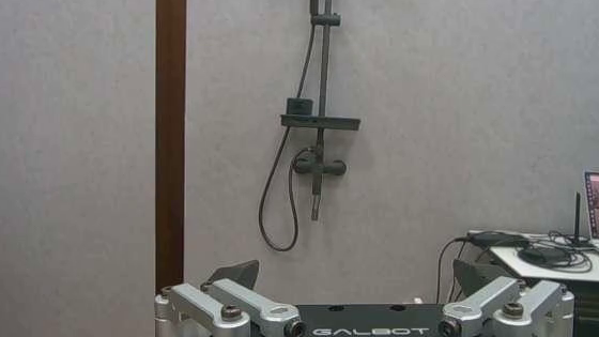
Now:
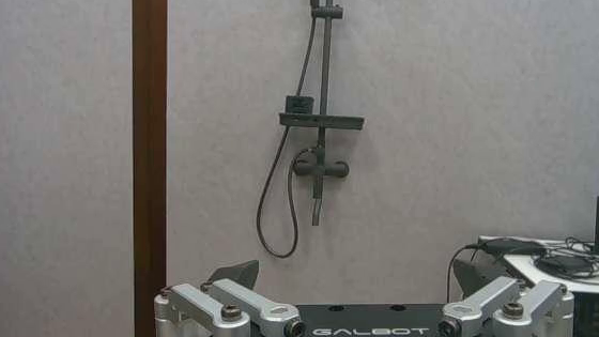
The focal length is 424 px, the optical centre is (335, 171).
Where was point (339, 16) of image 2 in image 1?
[337, 23]
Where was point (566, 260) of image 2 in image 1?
[547, 251]
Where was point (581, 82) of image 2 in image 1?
[564, 86]
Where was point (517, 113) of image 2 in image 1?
[504, 115]
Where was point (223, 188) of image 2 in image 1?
[226, 186]
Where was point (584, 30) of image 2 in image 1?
[566, 37]
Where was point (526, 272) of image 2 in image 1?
[511, 262]
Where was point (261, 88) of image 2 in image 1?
[263, 91]
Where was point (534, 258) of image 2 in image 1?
[518, 249]
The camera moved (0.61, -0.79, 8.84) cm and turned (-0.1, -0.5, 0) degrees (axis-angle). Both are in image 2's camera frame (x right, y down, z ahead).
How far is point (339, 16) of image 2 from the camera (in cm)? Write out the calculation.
Same point in image 1: (337, 23)
Lens distortion: small
Corrected for the turn = (337, 23) rotated by (0.1, 0.5, 0) degrees = (341, 22)
Shift in y = 22 - 16 = 6 px, too small to triangulate
Estimated depth ≈ 137.9 cm
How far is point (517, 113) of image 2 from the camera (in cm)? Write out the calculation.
Same point in image 1: (504, 115)
Lens distortion: small
Corrected for the turn = (504, 115) rotated by (0.1, 0.5, 0) degrees = (508, 114)
Shift in x = 508 - 517 = -9 px, too small to triangulate
Estimated depth ≈ 144.8 cm
